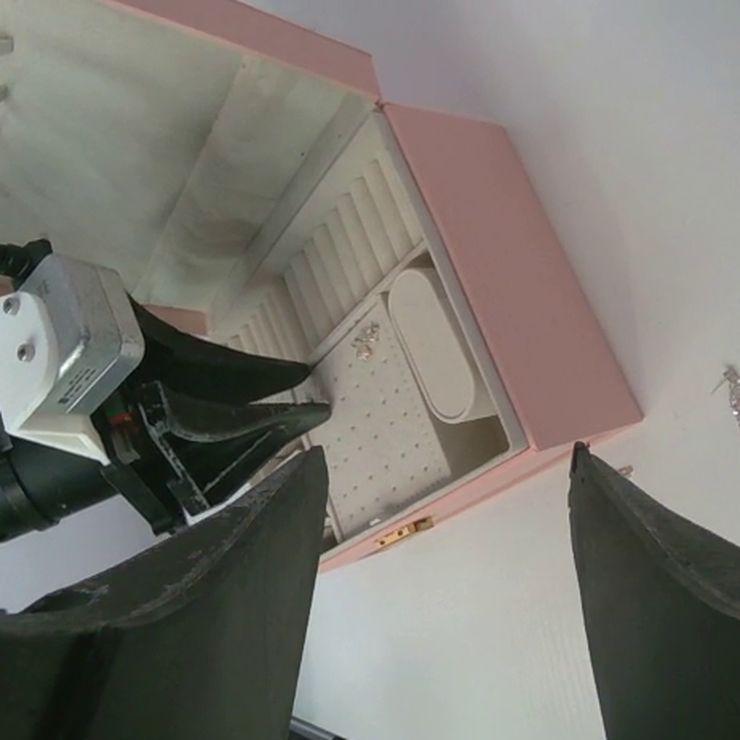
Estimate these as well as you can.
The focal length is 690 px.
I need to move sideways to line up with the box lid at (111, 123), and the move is fifteen centimetres left.
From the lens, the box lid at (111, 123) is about thirty-one centimetres away.
